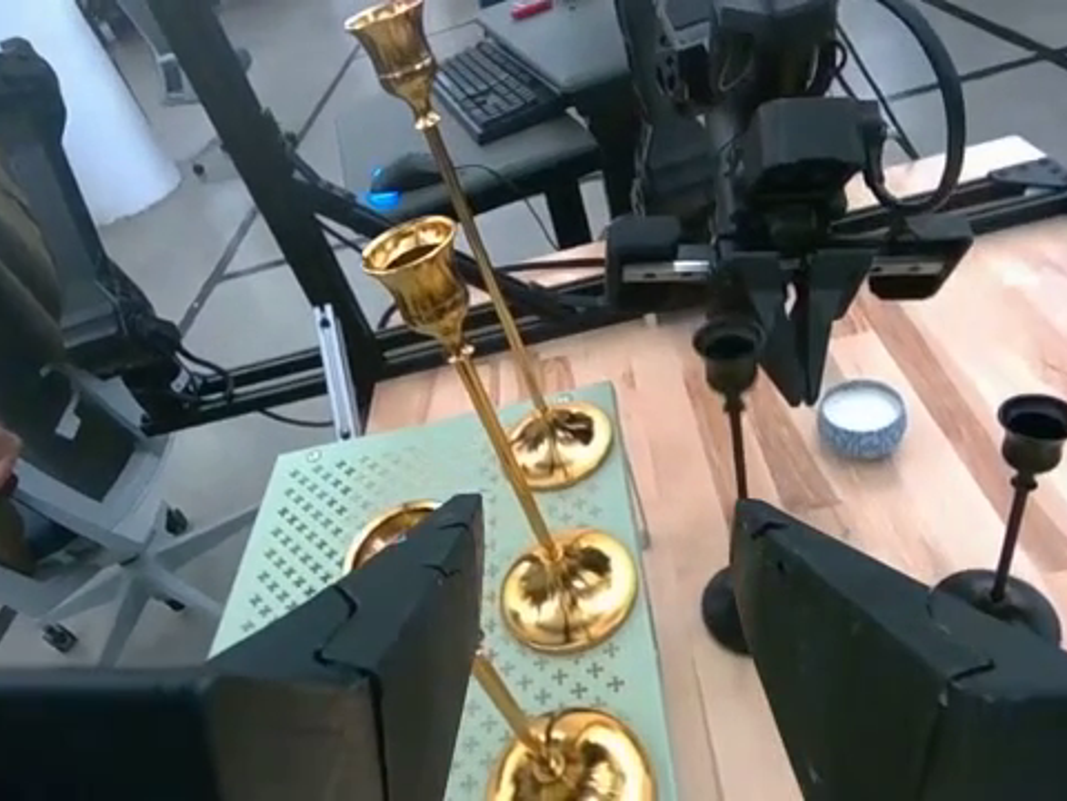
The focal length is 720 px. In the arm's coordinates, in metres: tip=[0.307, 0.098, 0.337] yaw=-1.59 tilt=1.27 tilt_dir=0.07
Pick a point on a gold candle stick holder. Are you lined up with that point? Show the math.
Gold candle stick holder: at (572, 581)
Where the gripper would land if lowered vertically: below the image
Offset right in the image ~ -0.048 m
Offset up in the image ~ 0.132 m
Image right, in the arm's axes = (cos(yaw), sin(yaw)) = (cos(-1.59), sin(-1.59)) = (-0.019, -1.000)
Image up, in the arm's axes = (-sin(yaw), cos(yaw)) = (1.000, -0.019)
Move = offset right * image right + offset up * image up = -0.048 * (-0.019, -1.000) + 0.132 * (1.000, -0.019) = (0.133, 0.045) m
New position = tip + move = (0.307, 0.098) + (0.133, 0.045) = (0.440, 0.143) m
Distance to move = sqrt(0.133**2 + 0.045**2) = 0.140 m
Lined up (within 0.02 m)? 0.140 >= 0.02, so no
